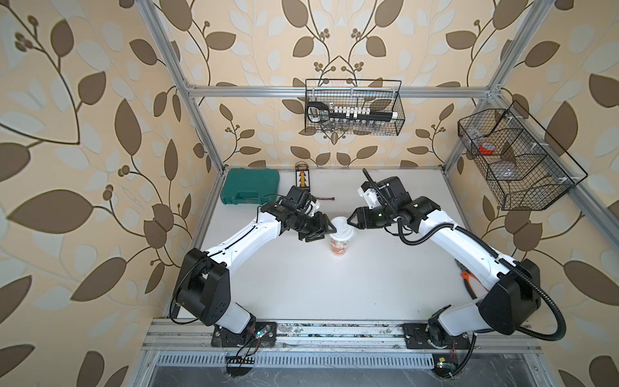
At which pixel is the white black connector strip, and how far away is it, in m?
(342, 111), 0.831 m
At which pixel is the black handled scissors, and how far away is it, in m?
(320, 106), 0.818 m
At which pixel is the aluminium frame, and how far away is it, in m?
(604, 213), 0.556 m
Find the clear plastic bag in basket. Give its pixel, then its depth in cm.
(502, 169), 80.6 cm
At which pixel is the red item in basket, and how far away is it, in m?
(484, 151), 0.834 m
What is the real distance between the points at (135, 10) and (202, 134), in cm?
46.5
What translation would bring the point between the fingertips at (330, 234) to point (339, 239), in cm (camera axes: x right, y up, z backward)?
3.0, -1.3, 1.3
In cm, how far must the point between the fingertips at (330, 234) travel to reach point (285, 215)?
25.7
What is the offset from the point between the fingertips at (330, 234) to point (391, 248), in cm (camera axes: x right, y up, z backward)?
24.9, -7.7, -12.8
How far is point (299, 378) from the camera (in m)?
0.691
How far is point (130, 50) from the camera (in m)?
0.701
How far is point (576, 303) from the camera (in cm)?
63.4
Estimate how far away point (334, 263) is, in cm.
91.9
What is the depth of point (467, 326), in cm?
56.0
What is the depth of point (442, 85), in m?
0.934
